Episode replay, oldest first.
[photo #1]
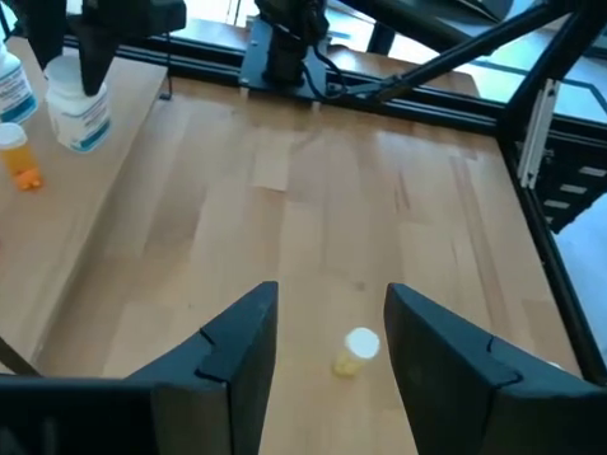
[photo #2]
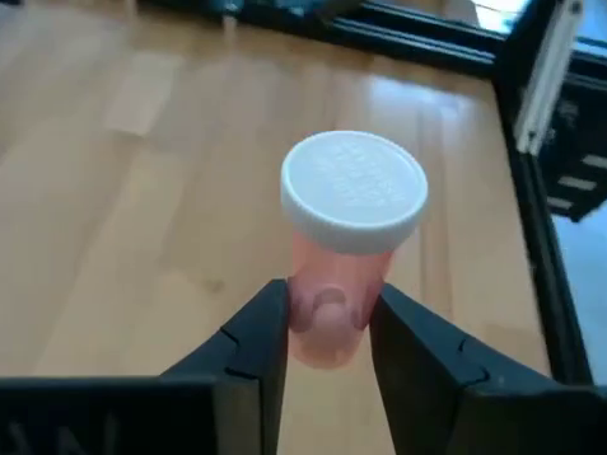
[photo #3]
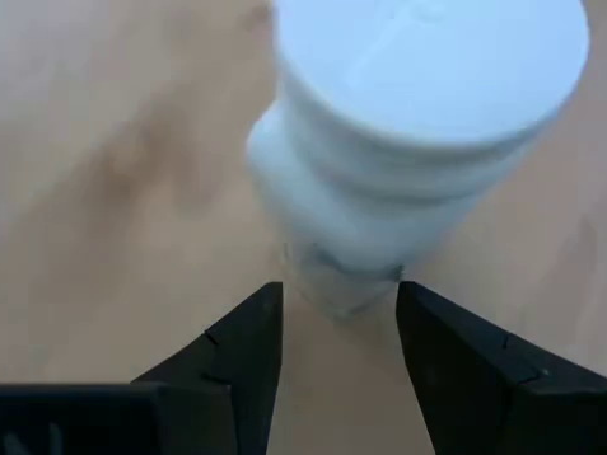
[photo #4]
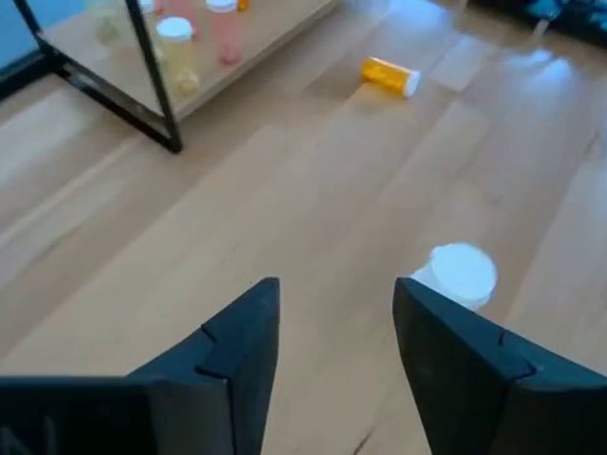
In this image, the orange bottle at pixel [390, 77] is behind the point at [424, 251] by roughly 4.1 in.
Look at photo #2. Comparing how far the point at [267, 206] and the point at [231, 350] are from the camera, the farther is the point at [267, 206].
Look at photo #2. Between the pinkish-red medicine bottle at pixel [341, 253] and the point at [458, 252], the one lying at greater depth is the point at [458, 252].
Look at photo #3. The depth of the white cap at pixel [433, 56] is 2.2 in.
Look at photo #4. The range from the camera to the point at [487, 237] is 14.6 in.
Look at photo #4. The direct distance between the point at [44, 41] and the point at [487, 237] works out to 18.6 in.
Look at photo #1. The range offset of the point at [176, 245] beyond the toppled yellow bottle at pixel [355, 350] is 3.6 in.
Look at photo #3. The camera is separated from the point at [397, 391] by 4.5 in.
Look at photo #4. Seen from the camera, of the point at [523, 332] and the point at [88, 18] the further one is the point at [88, 18].
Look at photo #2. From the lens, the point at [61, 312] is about 10.2 in away.
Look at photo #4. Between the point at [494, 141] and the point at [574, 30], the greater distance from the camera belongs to the point at [574, 30].
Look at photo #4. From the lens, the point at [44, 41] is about 16.3 in away.
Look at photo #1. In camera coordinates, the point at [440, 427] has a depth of 2.9 in.
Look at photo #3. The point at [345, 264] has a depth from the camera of 3.5 in.
